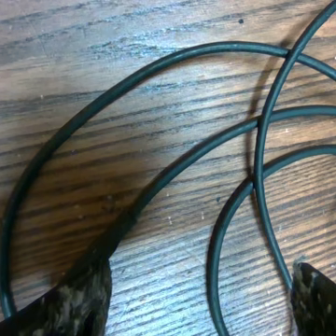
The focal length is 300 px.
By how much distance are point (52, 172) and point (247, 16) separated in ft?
0.295

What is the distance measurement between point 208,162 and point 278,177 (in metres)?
0.031

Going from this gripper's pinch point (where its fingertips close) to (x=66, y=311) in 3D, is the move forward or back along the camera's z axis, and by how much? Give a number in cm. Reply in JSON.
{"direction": "back", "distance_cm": 2.5}

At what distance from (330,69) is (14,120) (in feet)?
0.371

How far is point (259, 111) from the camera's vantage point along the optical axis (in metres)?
0.117

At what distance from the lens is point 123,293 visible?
117 millimetres

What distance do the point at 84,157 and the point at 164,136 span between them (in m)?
0.029

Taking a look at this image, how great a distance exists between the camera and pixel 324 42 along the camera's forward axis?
4.63 inches

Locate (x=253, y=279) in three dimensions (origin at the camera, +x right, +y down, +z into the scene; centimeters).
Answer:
(3.6, 4.7, 12.5)

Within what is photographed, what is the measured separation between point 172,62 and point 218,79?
0.020m

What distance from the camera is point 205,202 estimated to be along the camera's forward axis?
11.8cm

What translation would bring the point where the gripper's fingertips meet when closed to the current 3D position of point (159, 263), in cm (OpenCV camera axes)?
(-1.4, 0.3, 2.3)

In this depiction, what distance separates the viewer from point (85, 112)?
104 mm

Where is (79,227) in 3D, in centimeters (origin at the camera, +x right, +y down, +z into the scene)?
(-3.1, 2.1, 11.1)

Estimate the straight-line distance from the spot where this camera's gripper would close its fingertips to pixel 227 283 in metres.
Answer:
0.035

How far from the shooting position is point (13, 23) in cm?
10.1

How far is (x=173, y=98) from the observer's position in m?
0.111

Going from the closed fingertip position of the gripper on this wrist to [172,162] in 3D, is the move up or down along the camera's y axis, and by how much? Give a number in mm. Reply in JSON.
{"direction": "up", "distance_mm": 36}

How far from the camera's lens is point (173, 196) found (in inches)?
4.54

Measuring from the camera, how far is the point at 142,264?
11.6 cm

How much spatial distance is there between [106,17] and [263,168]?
0.079m

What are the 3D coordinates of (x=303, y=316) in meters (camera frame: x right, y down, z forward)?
(0.038, 0.043, 0.082)
